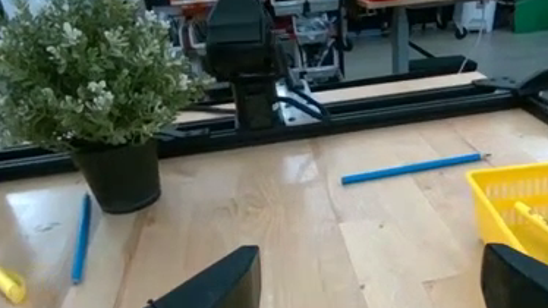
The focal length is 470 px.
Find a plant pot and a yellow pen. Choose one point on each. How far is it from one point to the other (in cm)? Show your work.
Plant pot: pixel (119, 167), depth ≈ 45.7 cm
Yellow pen: pixel (8, 282), depth ≈ 39.6 cm
Offset across the image ≈ 12.1 cm
Depth offset = 45.7 - 39.6 = 6.1 cm
Straight-line distance = √(offset across the image² + depth offset²) = √(12.1² + 6.1²) = 13.6 cm
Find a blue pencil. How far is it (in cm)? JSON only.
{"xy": [474, 157], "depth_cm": 53.7}
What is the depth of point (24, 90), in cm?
39.2
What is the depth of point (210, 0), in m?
2.194
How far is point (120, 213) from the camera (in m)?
0.495
